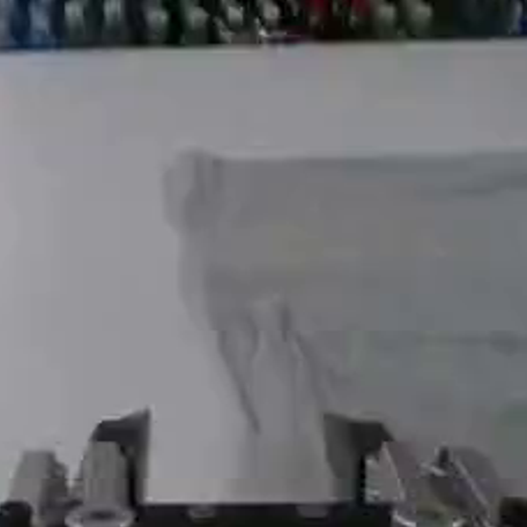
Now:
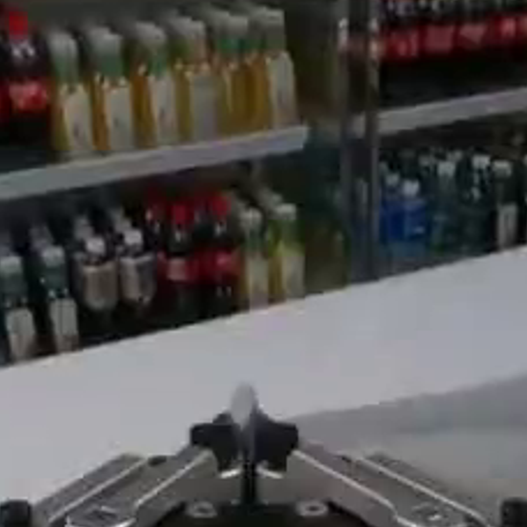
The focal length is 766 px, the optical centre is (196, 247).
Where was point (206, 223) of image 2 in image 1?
[343, 10]
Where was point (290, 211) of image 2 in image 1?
[426, 12]
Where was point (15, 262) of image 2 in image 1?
[162, 16]
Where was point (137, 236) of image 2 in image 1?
[275, 12]
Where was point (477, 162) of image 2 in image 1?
out of view
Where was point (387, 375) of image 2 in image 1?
[417, 100]
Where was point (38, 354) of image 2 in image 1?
hidden
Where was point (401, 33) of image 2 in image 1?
out of view
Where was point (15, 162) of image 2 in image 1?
out of view
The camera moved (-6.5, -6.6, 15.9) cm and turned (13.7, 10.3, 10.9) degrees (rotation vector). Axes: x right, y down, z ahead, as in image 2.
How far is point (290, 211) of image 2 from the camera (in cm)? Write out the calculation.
Match in image 1: (426, 12)
Lens distortion: small
Without the rotation = (426, 12) rotated by (-13.7, -10.3, -10.9) degrees = (248, 182)
Parallax in x = 248 − 290 = -42 px
Pixels from centre = 248 − 196 = 52 px
Depth = (focal length × move right − pixels from centre × move ahead) ÷ parallax = (766 × (-6.5) − 52 × 15.9) ÷ (-42) = (-4979 − 826.8) ÷ (-42) = -5805.8 ÷ (-42) = 138.2 cm
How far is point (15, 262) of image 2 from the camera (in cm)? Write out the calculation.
Match in image 1: (162, 16)
Lens distortion: small
Without the rotation = (162, 16) rotated by (-13.7, -10.3, -10.9) degrees = (0, 225)
Parallax in y = 225 − 262 = -37 px
Pixels from centre = 225 − 247 = -22 px
Depth = (focal length × move down − pixels from centre × move ahead) ÷ parallax = (766 × (-6.6) − (-22) × 15.9) ÷ (-37) = (-5055.6 − (-349.8)) ÷ (-37) = -4705.8 ÷ (-37) = 127.2 cm
